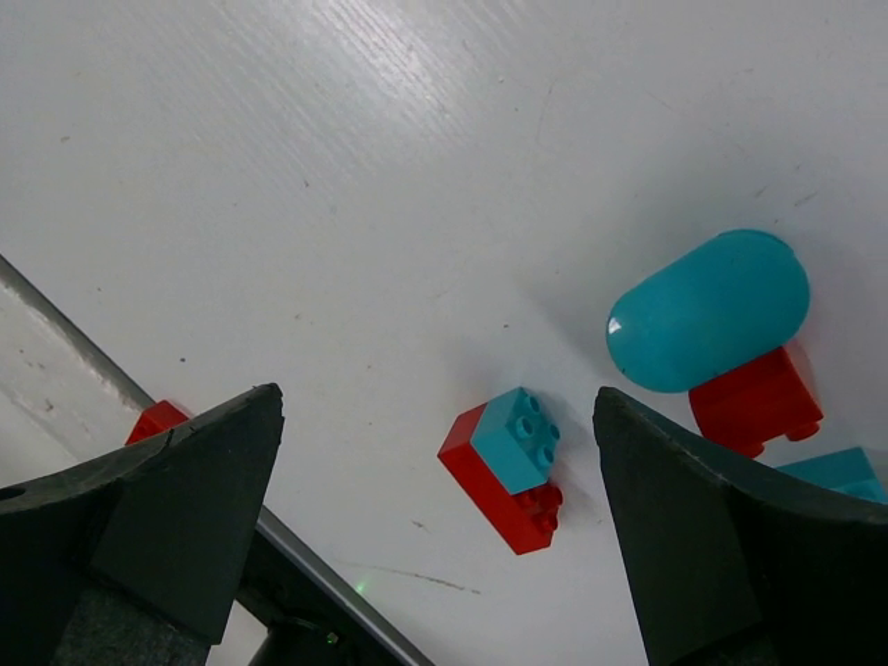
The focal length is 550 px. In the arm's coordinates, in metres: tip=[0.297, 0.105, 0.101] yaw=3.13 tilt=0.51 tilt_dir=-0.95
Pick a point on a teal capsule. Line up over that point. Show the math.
Teal capsule: at (708, 308)
Where the gripper would land: (512, 280)
Offset right in the image ≈ 0.071 m
Offset up in the image ≈ 0.014 m (measured in the arm's xy plane; from this camera angle, the point appears below the landing spot)
Image right, in the arm's axes = (cos(yaw), sin(yaw)) = (cos(3.13), sin(3.13)) = (-1.000, 0.012)
Image up, in the arm's axes = (-sin(yaw), cos(yaw)) = (-0.012, -1.000)
Move = offset right * image right + offset up * image up = 0.071 * (-1.000, 0.012) + 0.014 * (-0.012, -1.000) = (-0.071, -0.013) m
Goal = tip + move = (0.297, 0.105) + (-0.071, -0.013) = (0.226, 0.092) m
Length of the move = sqrt((-0.071)^2 + (-0.013)^2) = 0.072 m
Lined up already (within 0.02 m)? 0.072 >= 0.02, so no
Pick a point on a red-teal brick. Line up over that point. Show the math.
Red-teal brick: at (507, 465)
Where the gripper would land: (512, 280)
Offset right in the image ≈ 0.008 m
Offset up in the image ≈ -0.071 m
Image right, in the arm's axes = (cos(yaw), sin(yaw)) = (cos(3.13), sin(3.13)) = (-1.000, 0.012)
Image up, in the arm's axes = (-sin(yaw), cos(yaw)) = (-0.012, -1.000)
Move = offset right * image right + offset up * image up = 0.008 * (-1.000, 0.012) + (-0.071) * (-0.012, -1.000) = (-0.007, 0.071) m
Goal = tip + move = (0.297, 0.105) + (-0.007, 0.071) = (0.290, 0.176) m
Length of the move = sqrt((-0.007)^2 + 0.071^2) = 0.071 m
Lined up already (within 0.02 m)? 0.071 >= 0.02, so no
